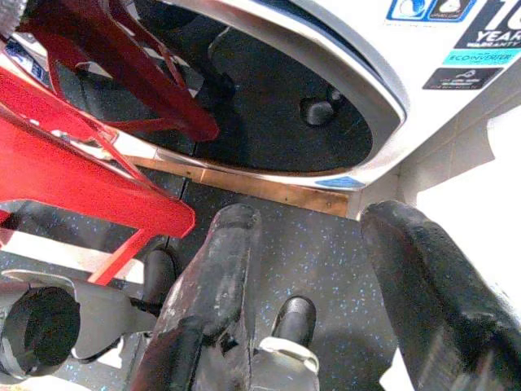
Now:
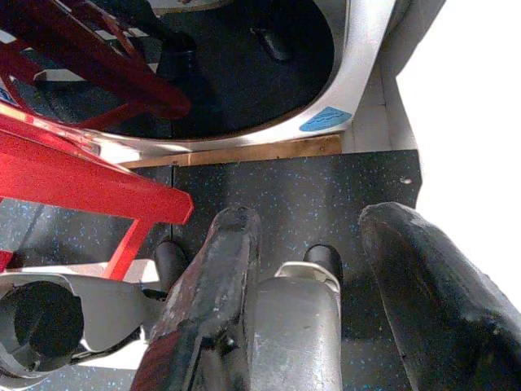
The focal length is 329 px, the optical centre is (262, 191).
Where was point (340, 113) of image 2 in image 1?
[356, 182]
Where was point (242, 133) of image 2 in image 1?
[261, 172]
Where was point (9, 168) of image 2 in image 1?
[48, 180]
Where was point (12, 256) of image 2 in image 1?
[9, 216]
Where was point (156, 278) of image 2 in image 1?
[141, 284]
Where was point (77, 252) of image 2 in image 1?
[73, 233]
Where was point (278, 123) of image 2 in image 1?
[297, 176]
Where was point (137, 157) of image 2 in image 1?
[153, 155]
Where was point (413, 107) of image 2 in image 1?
hidden
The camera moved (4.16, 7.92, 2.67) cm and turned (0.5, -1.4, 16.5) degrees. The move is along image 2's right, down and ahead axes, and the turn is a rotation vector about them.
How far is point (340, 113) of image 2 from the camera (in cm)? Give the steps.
Match in image 1: (356, 182)
Lens distortion: small
With the camera's turn undone = (356, 182) rotated by (-0.5, 1.4, -16.5) degrees = (359, 157)
Shift in y = 157 - 113 = 44 px
Pixels from centre = 157 - 191 = -34 px
Depth = (focal length * move down - pixels from centre * move ahead) / shift = (329 * 7.92 - (-34) * 2.67) / 44 = (2605.68 - (-90.78)) / 44 = 2696.46 / 44 = 61.3 cm
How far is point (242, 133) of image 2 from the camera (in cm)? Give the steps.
Match in image 1: (261, 172)
Lens distortion: small
With the camera's turn undone = (261, 172) rotated by (-0.5, 1.4, -16.5) degrees = (264, 175)
Shift in y = 175 - 133 = 42 px
Pixels from centre = 175 - 191 = -16 px
Depth = (focal length * move down - pixels from centre * move ahead) / shift = (329 * 7.92 - (-16) * 2.67) / 42 = (2605.68 - (-42.72)) / 42 = 2648.4 / 42 = 63.1 cm
